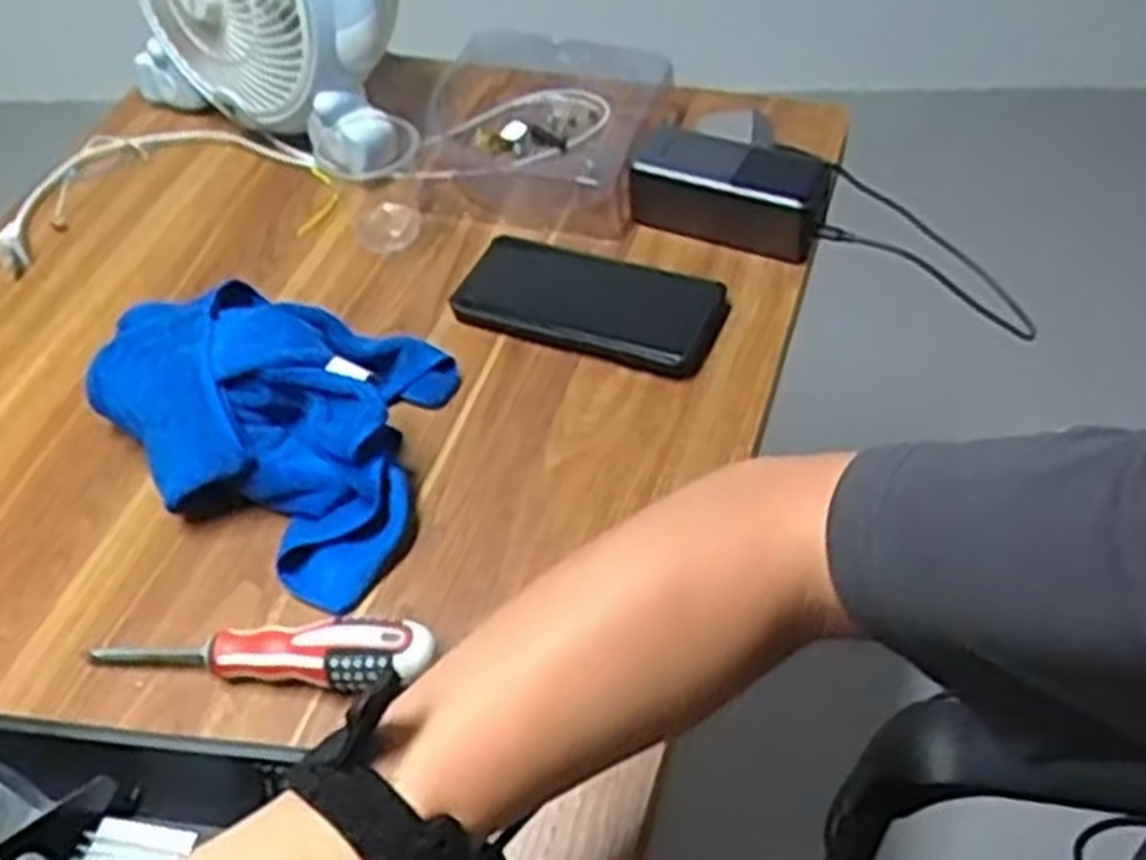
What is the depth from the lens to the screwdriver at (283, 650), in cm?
54.6
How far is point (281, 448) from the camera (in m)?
0.607
